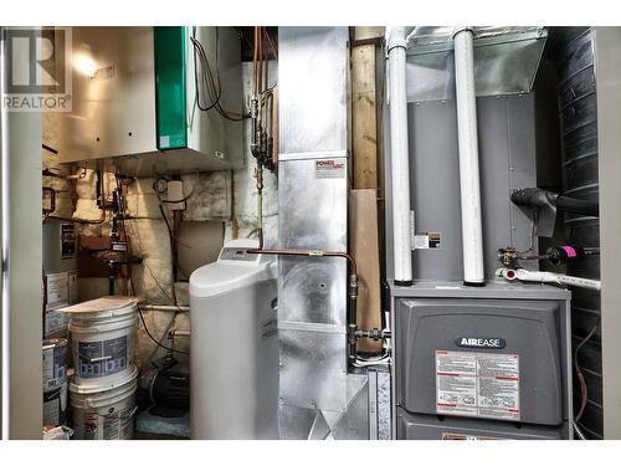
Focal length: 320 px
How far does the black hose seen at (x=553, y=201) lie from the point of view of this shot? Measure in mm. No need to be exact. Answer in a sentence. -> From where the picture was taken, the black hose seen at (x=553, y=201) is about 852 millimeters away.
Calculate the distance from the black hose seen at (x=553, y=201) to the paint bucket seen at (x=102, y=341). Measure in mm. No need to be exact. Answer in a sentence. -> As the crow flies, the black hose seen at (x=553, y=201) to the paint bucket seen at (x=102, y=341) is 1652 millimeters.
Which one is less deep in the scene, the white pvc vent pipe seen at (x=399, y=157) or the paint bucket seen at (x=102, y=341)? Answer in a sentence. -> Checking the white pvc vent pipe seen at (x=399, y=157) against the paint bucket seen at (x=102, y=341), the one with less depth is the white pvc vent pipe.
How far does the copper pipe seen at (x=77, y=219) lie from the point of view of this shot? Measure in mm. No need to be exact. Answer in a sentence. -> Seen from the camera, the copper pipe seen at (x=77, y=219) lies at a depth of 1657 millimeters.
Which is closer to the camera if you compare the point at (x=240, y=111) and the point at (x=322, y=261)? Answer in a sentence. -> In the comparison between the point at (x=240, y=111) and the point at (x=322, y=261), the closer to the camera is the point at (x=322, y=261).
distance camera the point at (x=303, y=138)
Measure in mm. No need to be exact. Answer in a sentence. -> In camera coordinates, the point at (x=303, y=138) has a depth of 992 millimeters.
